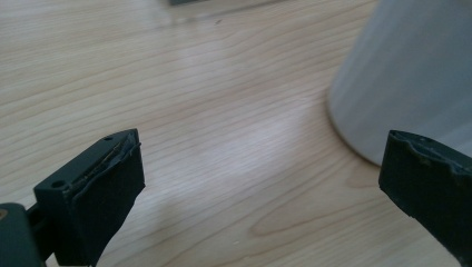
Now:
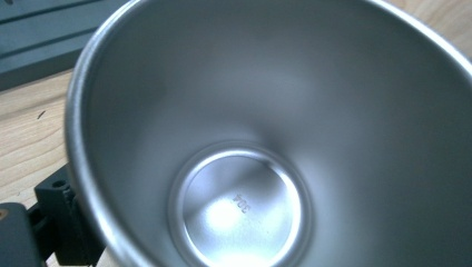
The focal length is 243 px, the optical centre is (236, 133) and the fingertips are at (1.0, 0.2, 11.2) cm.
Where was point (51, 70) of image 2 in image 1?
out of view
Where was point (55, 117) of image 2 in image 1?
[229, 25]
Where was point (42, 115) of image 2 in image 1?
[219, 22]
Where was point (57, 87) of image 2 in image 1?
[228, 4]
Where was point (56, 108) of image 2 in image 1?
[228, 19]
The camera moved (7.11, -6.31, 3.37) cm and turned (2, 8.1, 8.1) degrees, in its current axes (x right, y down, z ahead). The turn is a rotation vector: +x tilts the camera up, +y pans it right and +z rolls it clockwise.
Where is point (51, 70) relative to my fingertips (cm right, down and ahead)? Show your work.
In image 1: out of view, so can't triangulate
Depth by eye ≈ 16.8 cm
Right of the camera = (x − centre x) × depth ÷ focal length = (51 − 236) × 16.8 ÷ 243 = -12.8 cm
Down from the camera = (y − centre y) × depth ÷ focal length = (70 − 133) × 16.8 ÷ 243 = -4.4 cm
Offset = (right, down, depth) − fingertips = (-12.8, -4.4, 16.8) − (1.0, 0.2, 11.2) = (-13.8, -4.6, 5.6) cm
Between the fingers? no
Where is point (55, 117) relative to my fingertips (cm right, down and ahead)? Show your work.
In image 1: (229, 25)
Lens distortion: small
Corrected for the turn = (229, 25) rotated by (-2, -8.1, -8.1) degrees = (180, 38)
Disparity in x = 180 − 55 = 125 px
Pixels from centre = 180 − 236 = -56 px
Depth = (focal length × move right − pixels from centre × move ahead) ÷ disparity = (243 × 7.11 − (-56) × 3.37) ÷ 125 = (1727.73 − (-188.72)) ÷ 125 = 1916.45 ÷ 125 = 15.3 cm
Right of the camera ≈ -11.5 cm
Down from the camera ≈ -1.1 cm
Offset = (right, down, depth) − fingertips = (-11.5, -1.1, 15.3) − (1.0, 0.2, 11.2) = (-12.5, -1.3, 4.1) cm
Between the fingers? no
